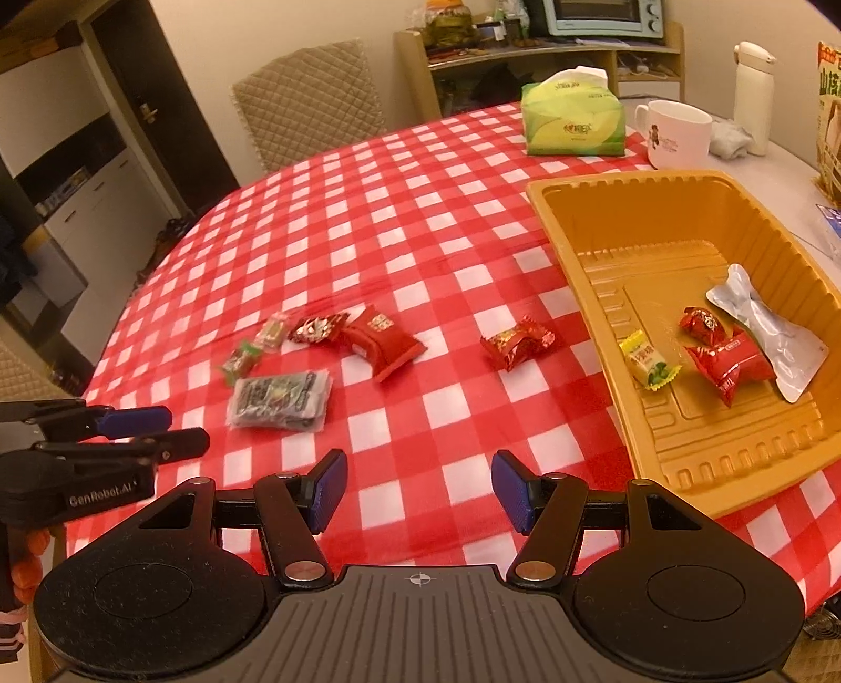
Left or right: which way does the yellow candy at x=649, y=363 travel to reach the red pouch in this shot?
[A] right
[B] left
Answer: [B] left
The red candy at x=518, y=340 stays put; if you carried the red pouch there, would you move it right or left across the image?
[A] left
[B] right
Answer: [B] right
Compared with the red candy at x=518, y=340, is the orange tray at x=590, y=230 down or up in the picture?
[A] up
[B] down
Answer: [A] up
Compared with the orange tray at x=590, y=230, is the red pouch on the right or the left in the picture?
[A] right
[B] left
Answer: [B] left
Image-space vertical direction of the orange tray at x=590, y=230 relative to the red pouch: up or down?
[A] up
[B] down
Answer: [A] up
Quick one: the red candy at x=518, y=340 wider than 0.6in?
[A] Yes
[B] No
Answer: [A] Yes
in the photo, does the yellow candy at x=649, y=363 have to go down or up to get to the orange tray at x=590, y=230?
[A] down
[B] up
Answer: [B] up
